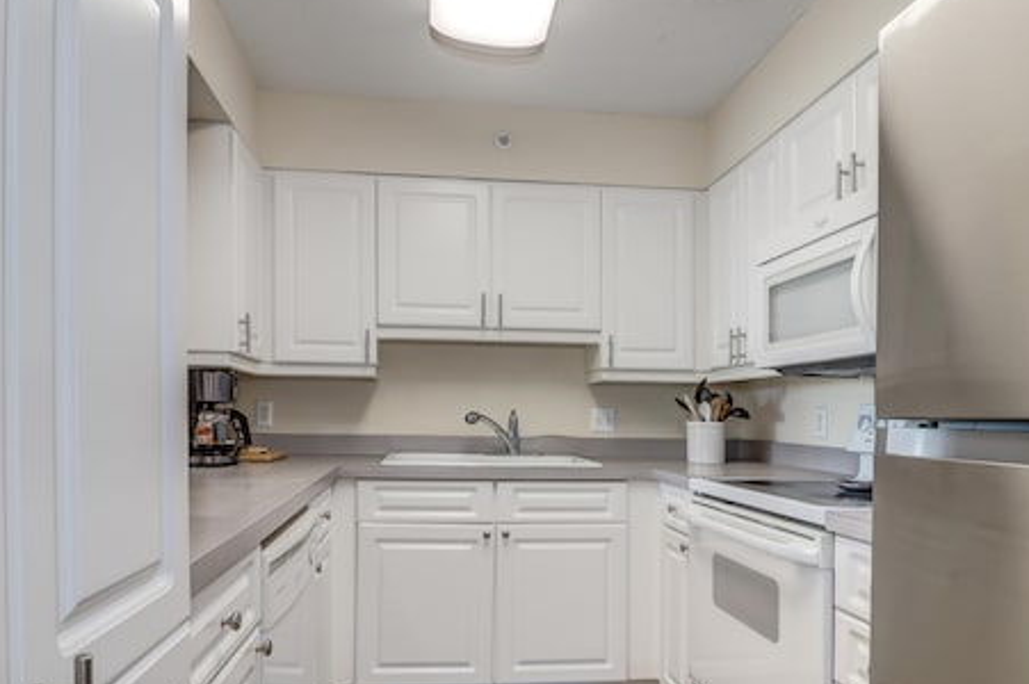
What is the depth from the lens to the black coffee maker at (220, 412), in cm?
231.4
